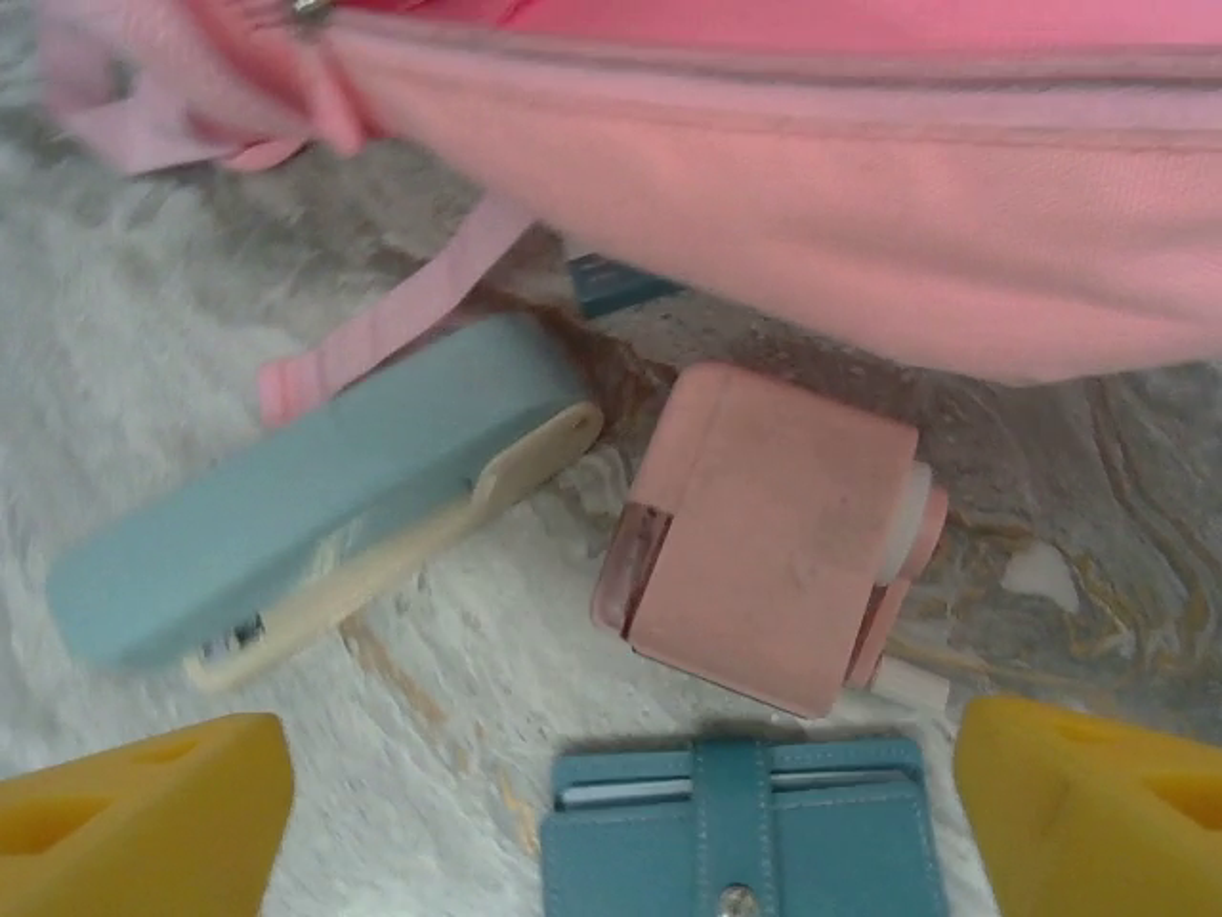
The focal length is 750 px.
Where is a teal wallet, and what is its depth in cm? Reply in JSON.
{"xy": [732, 826], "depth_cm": 19.6}
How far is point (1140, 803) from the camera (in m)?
0.064
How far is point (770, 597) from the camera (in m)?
0.174
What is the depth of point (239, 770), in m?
0.083
